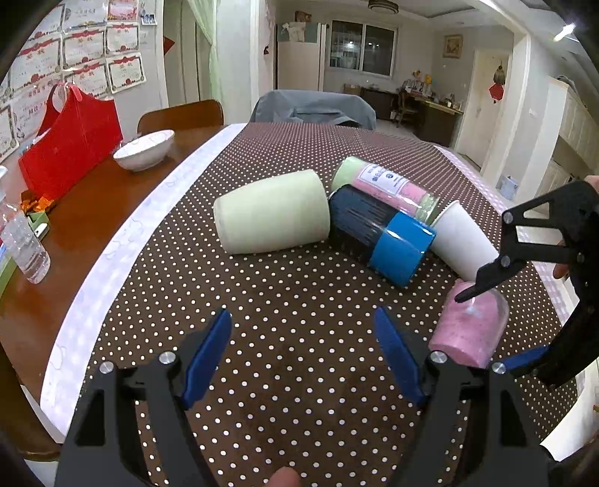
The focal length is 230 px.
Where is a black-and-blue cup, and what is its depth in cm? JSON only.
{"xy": [382, 236], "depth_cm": 19.5}
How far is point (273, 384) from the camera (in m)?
0.150
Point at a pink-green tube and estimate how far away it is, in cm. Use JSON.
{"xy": [389, 187], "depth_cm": 24.5}
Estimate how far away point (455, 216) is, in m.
0.211
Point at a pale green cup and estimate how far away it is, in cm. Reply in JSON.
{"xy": [273, 213], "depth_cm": 20.6}
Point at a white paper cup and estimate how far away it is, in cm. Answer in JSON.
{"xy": [464, 243], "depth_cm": 20.3}
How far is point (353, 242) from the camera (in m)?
0.216
